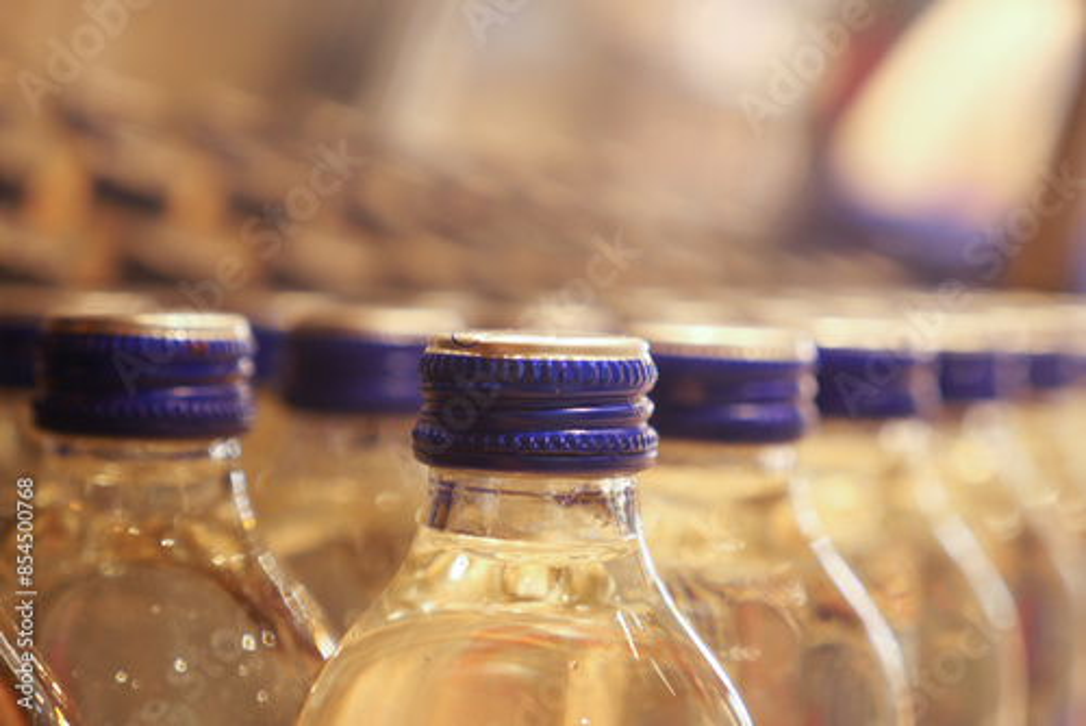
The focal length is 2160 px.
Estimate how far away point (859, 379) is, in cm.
38.4
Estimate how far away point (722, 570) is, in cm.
32.2
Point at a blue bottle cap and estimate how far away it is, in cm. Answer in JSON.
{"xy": [537, 403], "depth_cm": 25.8}
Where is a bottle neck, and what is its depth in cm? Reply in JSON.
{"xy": [533, 509], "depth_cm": 27.3}
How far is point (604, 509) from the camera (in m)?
0.277
